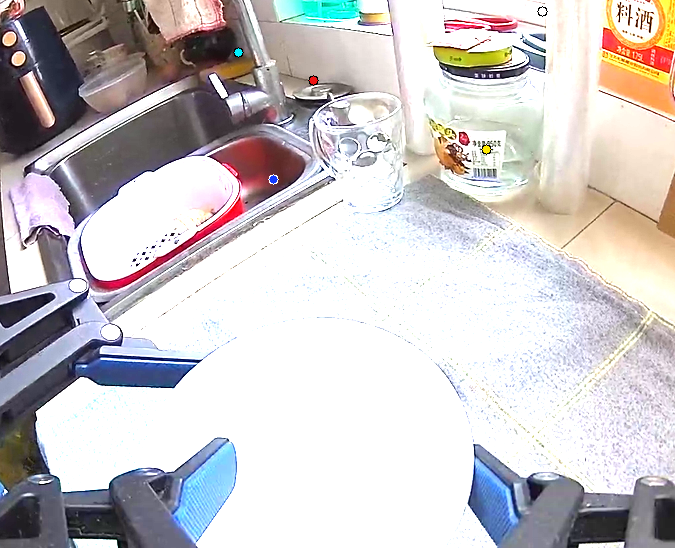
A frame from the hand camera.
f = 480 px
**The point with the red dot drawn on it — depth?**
78.3 cm

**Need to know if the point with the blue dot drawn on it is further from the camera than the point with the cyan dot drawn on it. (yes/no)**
No

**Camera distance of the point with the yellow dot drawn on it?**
41.8 cm

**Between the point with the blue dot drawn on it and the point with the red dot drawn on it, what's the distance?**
25.1 cm

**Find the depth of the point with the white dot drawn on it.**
49.6 cm

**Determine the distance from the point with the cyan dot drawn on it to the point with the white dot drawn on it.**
62.7 cm

